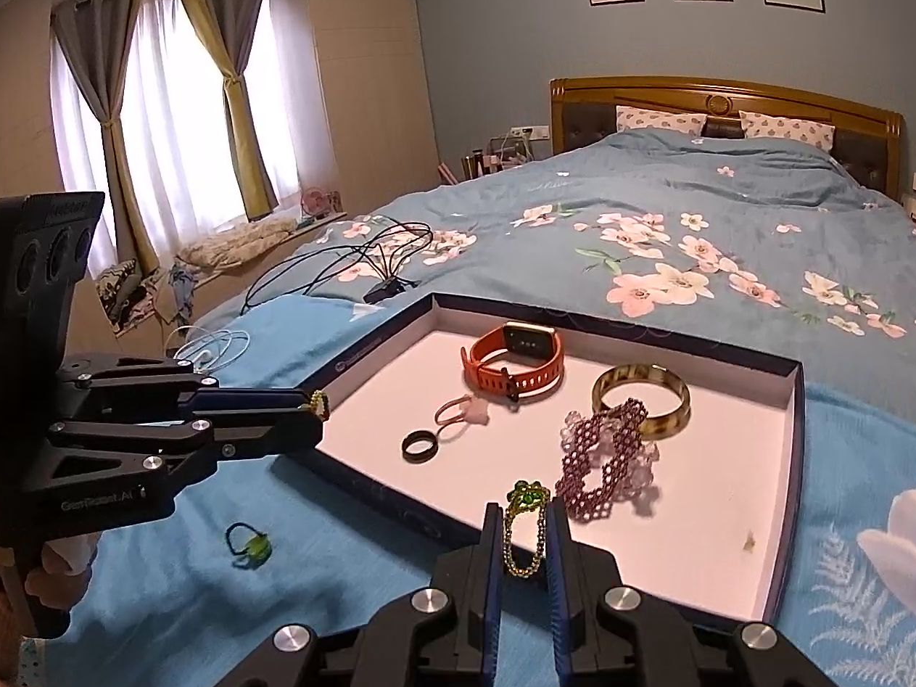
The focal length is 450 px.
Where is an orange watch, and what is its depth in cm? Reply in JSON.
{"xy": [532, 341], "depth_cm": 31.6}
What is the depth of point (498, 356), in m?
0.333
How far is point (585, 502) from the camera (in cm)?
21.3
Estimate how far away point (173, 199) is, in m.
1.626
